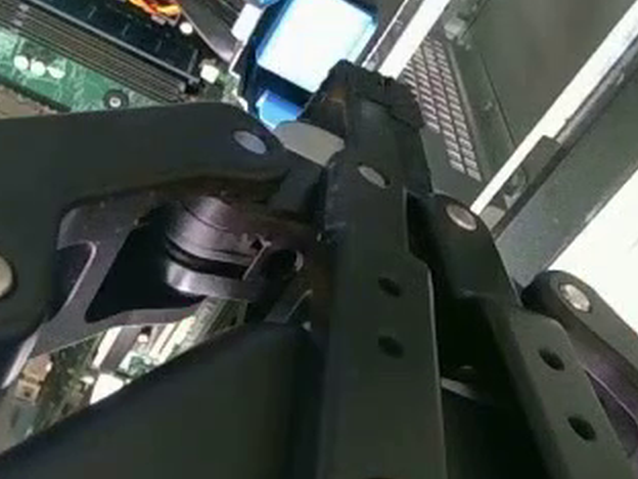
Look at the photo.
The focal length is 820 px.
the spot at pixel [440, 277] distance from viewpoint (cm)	11.3
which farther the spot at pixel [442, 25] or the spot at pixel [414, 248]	spot at pixel [442, 25]
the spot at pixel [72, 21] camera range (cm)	32.3
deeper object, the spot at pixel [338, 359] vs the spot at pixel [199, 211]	spot at pixel [199, 211]
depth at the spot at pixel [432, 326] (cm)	8.9
